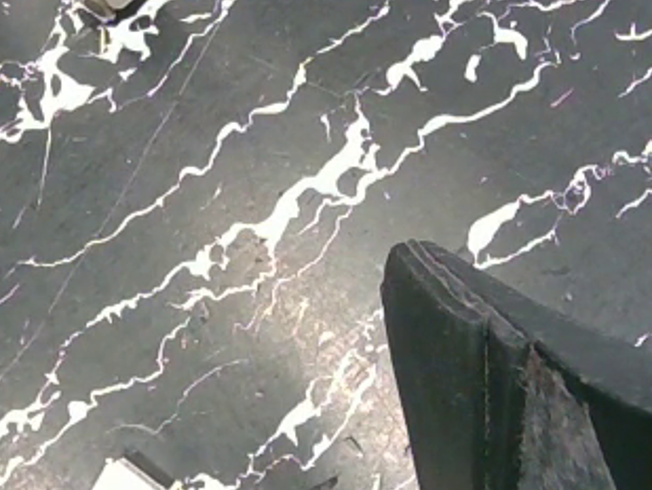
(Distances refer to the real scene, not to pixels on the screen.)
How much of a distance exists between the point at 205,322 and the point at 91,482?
0.227ft

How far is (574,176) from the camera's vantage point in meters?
0.33

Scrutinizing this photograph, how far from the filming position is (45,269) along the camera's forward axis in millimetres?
306

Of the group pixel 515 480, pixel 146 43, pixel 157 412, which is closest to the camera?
pixel 515 480

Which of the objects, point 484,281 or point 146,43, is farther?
point 146,43

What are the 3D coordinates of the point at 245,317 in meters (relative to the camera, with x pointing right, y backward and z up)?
(-0.030, -0.310, -0.027)

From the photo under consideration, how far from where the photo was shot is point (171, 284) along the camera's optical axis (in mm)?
309

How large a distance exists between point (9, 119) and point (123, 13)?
0.208 ft

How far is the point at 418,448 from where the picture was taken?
137mm

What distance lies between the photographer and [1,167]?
311 millimetres

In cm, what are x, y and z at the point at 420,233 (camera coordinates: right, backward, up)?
(3.5, -32.2, 0.5)

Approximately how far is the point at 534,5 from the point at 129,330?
0.679 feet

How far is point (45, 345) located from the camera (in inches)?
11.85

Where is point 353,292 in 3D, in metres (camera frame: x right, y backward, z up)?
(0.009, -0.315, -0.017)

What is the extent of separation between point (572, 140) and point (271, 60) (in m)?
0.12

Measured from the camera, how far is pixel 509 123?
333 millimetres

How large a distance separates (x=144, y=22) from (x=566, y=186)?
0.583ft

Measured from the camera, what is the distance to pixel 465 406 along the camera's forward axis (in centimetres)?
11.5

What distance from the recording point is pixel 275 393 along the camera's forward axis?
1.004 feet

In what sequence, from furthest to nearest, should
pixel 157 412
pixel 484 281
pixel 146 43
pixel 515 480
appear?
pixel 146 43 > pixel 157 412 > pixel 484 281 > pixel 515 480

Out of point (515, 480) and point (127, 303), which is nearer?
point (515, 480)

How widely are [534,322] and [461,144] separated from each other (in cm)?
22.9

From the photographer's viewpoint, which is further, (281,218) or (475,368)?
(281,218)
